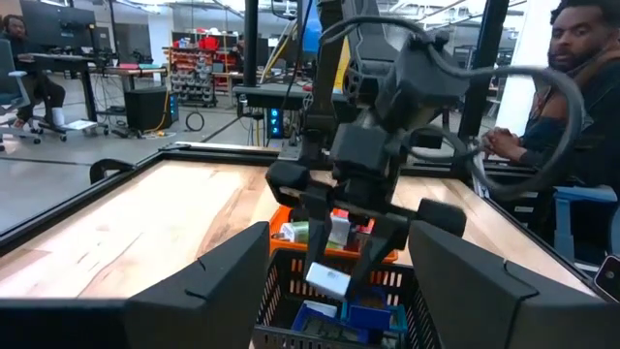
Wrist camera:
Estimate how far from the lens the point at [534, 25] is.
around 109.0 inches
farther from camera: the point at [507, 305] than the point at [141, 107]?
no
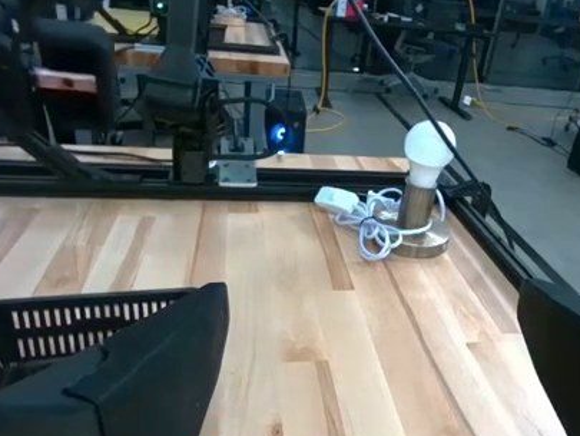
Estimate how far from the lens the point at [142, 91] is.
around 22.9 inches
farther from camera: the point at [348, 129] than the point at [324, 13]?
no
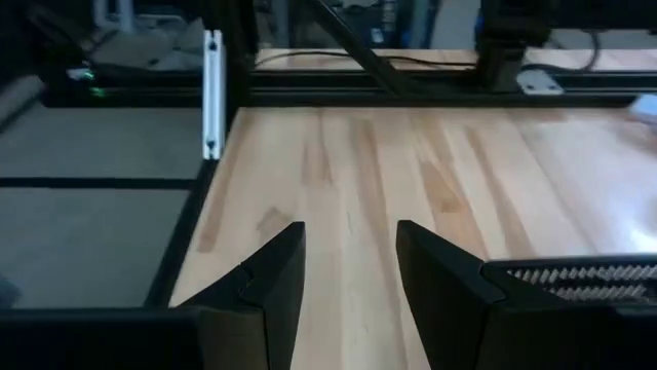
Estimate how far from the lens the point at [248, 201] is.
around 13.7 inches
farther from camera: the point at [113, 266] than the point at [248, 190]?
no
